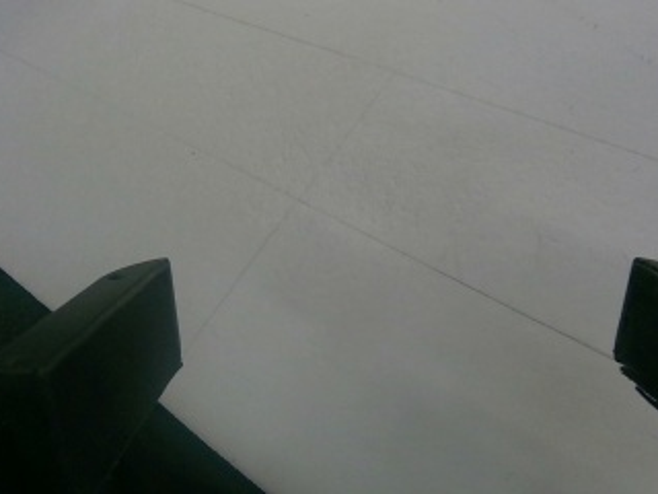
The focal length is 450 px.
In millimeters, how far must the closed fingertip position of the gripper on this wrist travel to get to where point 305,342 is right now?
90

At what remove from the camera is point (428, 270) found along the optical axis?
190mm

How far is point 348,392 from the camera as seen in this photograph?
178mm

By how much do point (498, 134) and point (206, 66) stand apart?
18.1 centimetres

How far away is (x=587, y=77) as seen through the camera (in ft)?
0.70

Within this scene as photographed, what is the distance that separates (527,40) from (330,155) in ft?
0.41

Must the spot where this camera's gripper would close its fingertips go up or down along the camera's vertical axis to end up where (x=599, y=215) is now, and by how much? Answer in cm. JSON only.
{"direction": "up", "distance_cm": 2.0}

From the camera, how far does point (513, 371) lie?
16.6 cm

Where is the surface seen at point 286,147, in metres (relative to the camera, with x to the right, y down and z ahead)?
(-0.022, -0.053, 0.238)

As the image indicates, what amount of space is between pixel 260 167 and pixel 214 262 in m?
0.06

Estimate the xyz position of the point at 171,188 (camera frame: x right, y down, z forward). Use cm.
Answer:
(-8.4, -3.1, 24.4)

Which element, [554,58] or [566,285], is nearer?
[566,285]

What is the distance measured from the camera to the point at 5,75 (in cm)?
32.3

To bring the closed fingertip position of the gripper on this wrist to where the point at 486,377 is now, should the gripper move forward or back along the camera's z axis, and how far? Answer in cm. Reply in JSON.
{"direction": "forward", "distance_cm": 5.6}

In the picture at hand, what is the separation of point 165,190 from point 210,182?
0.085 ft

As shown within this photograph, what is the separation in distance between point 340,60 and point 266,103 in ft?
0.16

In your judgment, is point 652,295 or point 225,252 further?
point 225,252

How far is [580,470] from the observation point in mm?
149

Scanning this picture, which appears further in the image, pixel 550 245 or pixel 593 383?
pixel 550 245

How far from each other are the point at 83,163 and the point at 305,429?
0.660 feet

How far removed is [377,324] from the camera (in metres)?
0.19

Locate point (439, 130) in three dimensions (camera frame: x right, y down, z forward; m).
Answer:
(0.055, -0.058, 0.219)

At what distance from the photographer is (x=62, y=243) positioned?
9.64 inches

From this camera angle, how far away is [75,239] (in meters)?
0.24

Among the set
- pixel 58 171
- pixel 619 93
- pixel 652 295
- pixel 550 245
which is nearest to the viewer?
pixel 652 295

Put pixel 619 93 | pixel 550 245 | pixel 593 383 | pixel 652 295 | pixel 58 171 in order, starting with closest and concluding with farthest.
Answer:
pixel 652 295 → pixel 593 383 → pixel 550 245 → pixel 619 93 → pixel 58 171

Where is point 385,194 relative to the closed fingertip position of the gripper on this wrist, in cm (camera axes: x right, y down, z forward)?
(1.2, -3.1, 10.0)
